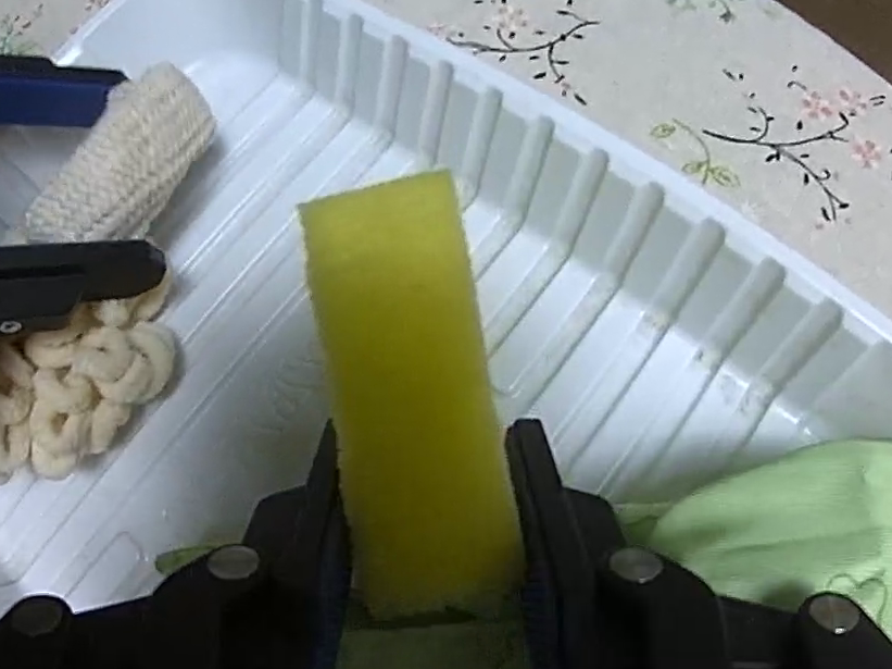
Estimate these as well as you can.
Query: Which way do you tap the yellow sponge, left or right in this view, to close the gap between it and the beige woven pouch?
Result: left
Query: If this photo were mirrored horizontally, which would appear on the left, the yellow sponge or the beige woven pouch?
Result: the yellow sponge
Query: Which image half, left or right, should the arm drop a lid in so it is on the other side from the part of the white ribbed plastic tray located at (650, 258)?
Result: left
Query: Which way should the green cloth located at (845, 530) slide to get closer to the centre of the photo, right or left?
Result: left
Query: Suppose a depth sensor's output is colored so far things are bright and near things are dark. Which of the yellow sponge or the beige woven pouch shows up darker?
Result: the yellow sponge
